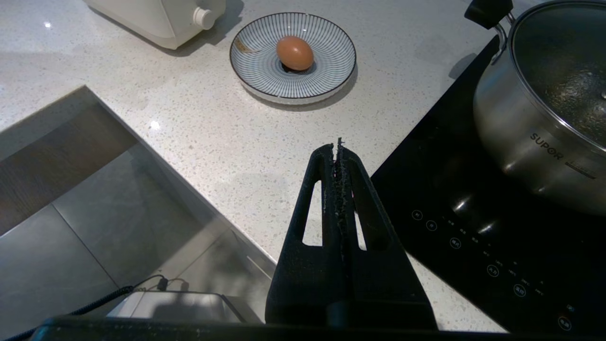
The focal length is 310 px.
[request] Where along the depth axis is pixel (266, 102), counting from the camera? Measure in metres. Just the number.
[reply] 0.432
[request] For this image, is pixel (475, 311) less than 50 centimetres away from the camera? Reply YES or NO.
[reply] YES
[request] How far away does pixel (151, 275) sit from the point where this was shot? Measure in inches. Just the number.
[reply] 43.3
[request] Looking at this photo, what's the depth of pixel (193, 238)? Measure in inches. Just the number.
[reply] 46.1
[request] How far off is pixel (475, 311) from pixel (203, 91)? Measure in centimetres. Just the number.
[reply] 42.8
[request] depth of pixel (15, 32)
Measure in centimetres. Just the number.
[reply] 47.8
